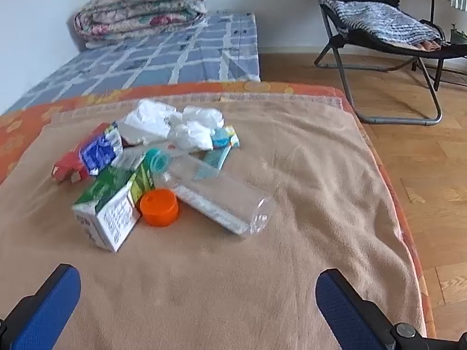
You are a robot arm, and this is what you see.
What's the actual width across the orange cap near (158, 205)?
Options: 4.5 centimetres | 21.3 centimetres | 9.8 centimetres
4.5 centimetres
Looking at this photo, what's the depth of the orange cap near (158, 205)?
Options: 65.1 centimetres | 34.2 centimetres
34.2 centimetres
